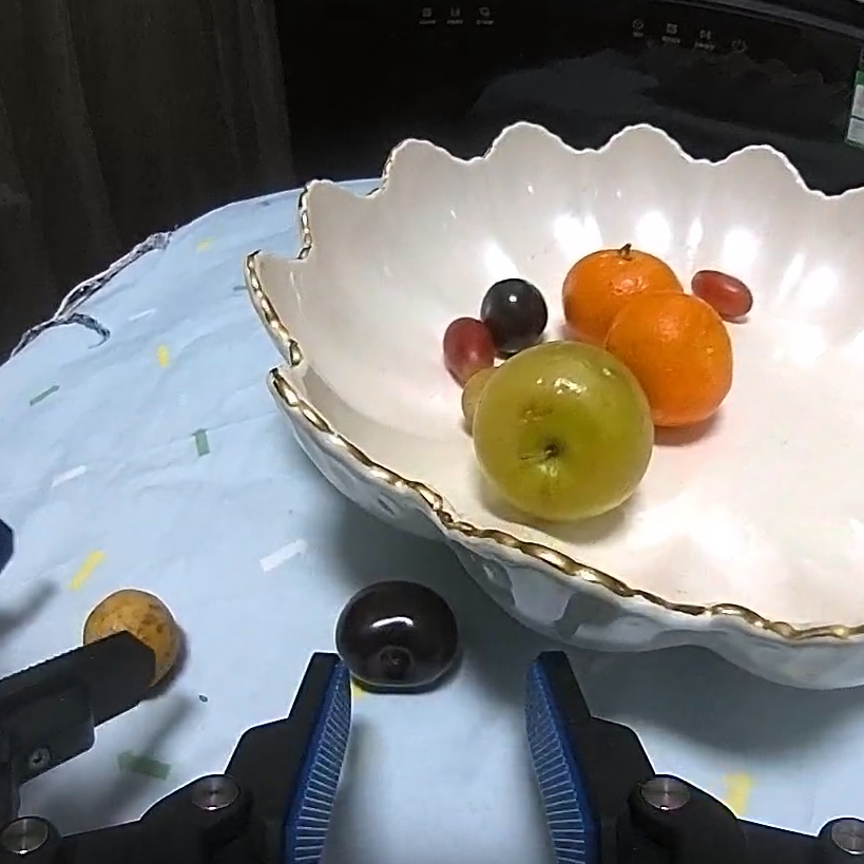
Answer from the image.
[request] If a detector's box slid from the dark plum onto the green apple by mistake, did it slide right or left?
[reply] right
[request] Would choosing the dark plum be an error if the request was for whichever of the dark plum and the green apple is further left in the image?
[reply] no
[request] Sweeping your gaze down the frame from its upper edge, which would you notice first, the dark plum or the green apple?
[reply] the green apple
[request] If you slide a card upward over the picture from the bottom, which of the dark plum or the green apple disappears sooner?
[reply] the dark plum
